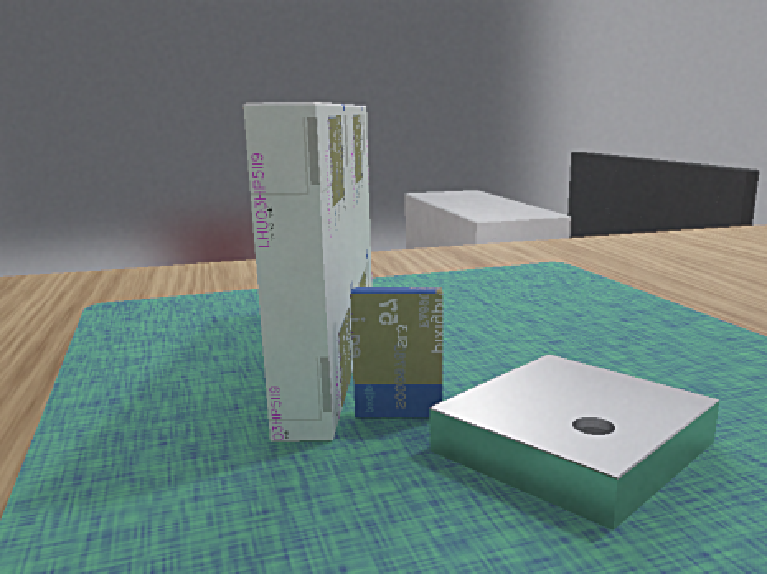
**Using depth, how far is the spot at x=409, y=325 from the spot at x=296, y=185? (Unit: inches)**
~2.9 inches

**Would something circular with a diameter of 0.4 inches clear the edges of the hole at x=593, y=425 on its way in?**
Yes

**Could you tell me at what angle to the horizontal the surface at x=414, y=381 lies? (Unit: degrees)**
~90°

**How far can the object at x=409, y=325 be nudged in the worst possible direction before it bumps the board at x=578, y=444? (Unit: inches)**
~0.6 inches

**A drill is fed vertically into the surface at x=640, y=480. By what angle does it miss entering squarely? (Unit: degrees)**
~90°

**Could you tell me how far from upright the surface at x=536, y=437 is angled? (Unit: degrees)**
~89°

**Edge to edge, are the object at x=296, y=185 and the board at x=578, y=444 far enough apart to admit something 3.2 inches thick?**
No

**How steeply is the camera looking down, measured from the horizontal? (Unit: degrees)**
~14°

